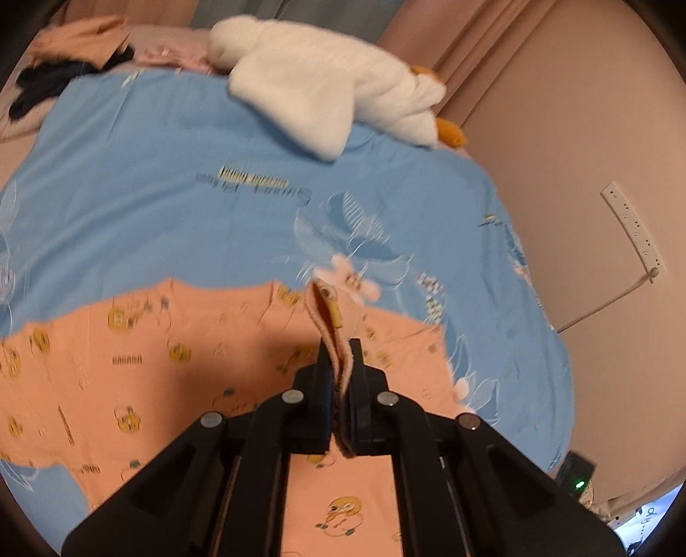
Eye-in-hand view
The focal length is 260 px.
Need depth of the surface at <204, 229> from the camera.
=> 26.7 cm
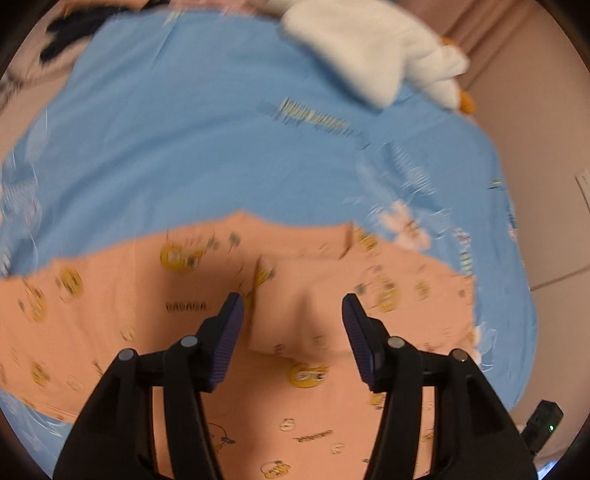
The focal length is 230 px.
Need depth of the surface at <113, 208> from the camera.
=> 14.6 cm
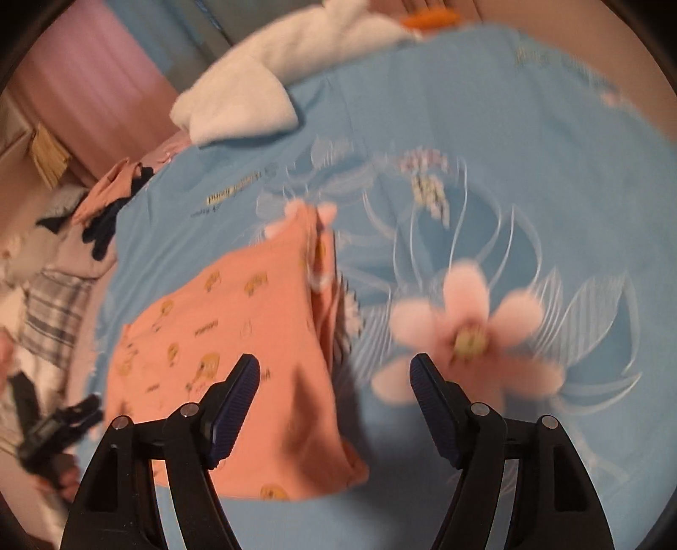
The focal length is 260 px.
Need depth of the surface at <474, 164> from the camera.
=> 19.2 cm
